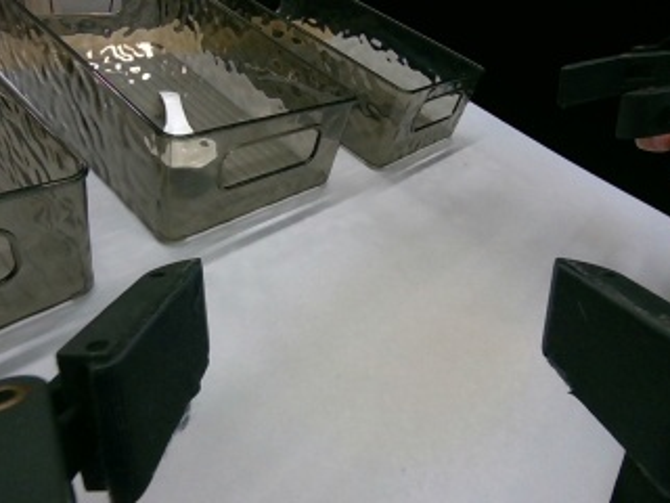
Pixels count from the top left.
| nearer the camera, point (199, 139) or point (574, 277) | point (574, 277) |
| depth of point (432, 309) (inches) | 12.0 |
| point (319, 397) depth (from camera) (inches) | 9.2 |
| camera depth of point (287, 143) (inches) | 15.0 |
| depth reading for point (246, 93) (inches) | 15.8 |
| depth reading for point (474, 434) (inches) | 9.6 |
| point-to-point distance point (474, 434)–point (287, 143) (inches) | 10.3 |
